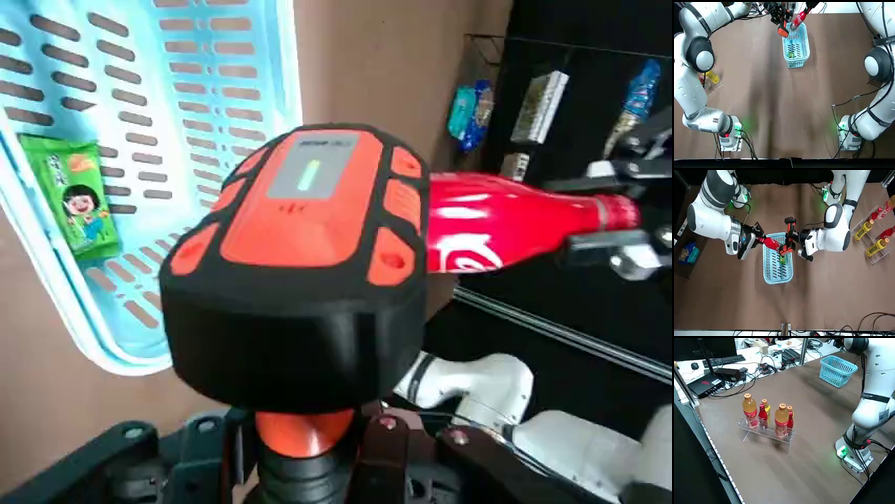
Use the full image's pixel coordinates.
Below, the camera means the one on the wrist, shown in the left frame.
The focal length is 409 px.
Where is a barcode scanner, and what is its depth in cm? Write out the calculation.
Location: (305, 253)
Opposite edges: (163, 264), (427, 271)
Span in pixels = √((427 − 163)² + (271 − 264)²) = 264 px
Physical span ≈ 5.8 cm
Depth = focal length × physical span ÷ span in pixels = 409 × 5.8 ÷ 264 = 9.0 cm
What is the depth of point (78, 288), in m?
0.27
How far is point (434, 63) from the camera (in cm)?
87.7
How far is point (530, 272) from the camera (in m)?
1.33
